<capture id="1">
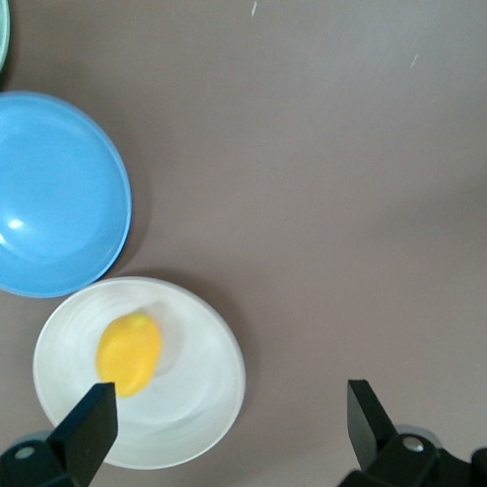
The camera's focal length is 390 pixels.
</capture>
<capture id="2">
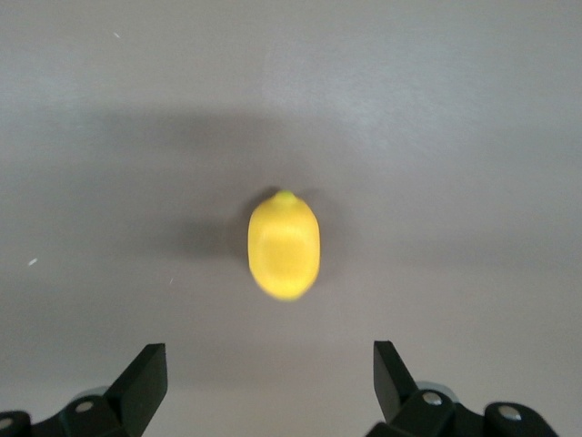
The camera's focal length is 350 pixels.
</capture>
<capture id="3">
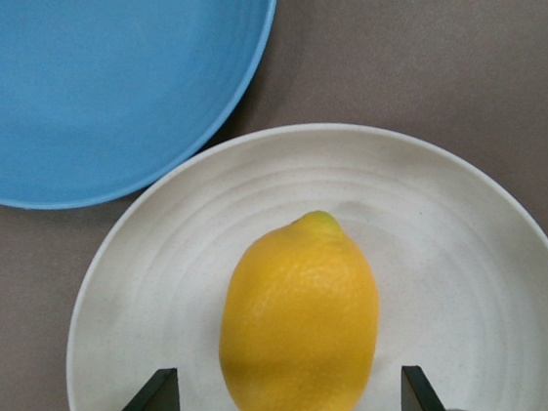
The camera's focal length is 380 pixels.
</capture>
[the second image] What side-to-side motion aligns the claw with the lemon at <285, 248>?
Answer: Centering the tool tip on the lemon at <285, 248> calls for a sideways translation of 6 millimeters right.
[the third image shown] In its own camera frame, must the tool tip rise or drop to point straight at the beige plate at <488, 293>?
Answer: Aiming the end effector at the beige plate at <488, 293> requires, in the camera image, a move up.
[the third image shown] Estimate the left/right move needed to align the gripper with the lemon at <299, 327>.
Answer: The side offset from the fingertips to the lemon at <299, 327> works out to 5 millimeters right.
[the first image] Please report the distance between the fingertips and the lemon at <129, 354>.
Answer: Measured at the fingertips, my distance to the lemon at <129, 354> is 243 millimeters.
